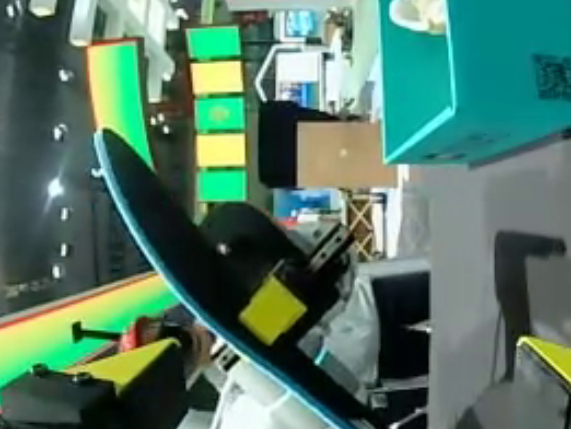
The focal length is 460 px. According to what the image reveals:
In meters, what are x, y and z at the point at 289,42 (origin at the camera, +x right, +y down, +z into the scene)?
(0.026, -2.836, 7.325)

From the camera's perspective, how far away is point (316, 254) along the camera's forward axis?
12.28 inches

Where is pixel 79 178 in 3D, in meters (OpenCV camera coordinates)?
(-3.369, -0.533, 7.030)

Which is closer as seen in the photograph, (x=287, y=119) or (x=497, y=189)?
(x=497, y=189)

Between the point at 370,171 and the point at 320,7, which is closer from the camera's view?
the point at 370,171

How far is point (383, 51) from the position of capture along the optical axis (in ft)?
2.320

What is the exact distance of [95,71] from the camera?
676.8 cm

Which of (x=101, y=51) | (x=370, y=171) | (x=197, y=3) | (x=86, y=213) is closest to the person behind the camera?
(x=370, y=171)

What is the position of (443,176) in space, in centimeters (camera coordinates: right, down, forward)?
(30.3, -7.3, 85.6)

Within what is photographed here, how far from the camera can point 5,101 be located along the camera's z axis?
5426 millimetres

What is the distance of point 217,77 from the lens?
755.8 centimetres

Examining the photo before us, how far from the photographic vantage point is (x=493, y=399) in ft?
1.940

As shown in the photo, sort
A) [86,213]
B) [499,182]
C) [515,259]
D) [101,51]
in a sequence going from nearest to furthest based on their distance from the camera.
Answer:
[515,259] → [499,182] → [101,51] → [86,213]

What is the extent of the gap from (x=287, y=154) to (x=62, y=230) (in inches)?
156.53

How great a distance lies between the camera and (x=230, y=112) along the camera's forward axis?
7.599m

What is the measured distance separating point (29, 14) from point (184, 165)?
363.4 cm

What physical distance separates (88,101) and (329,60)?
4.037 meters

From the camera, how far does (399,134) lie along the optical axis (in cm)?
70.6

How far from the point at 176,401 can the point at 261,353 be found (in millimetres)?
96

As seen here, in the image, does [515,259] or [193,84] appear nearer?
[515,259]

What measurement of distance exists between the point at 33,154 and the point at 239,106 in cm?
344.5

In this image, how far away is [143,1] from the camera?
296.41 inches

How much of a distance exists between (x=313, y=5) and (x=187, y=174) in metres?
3.531
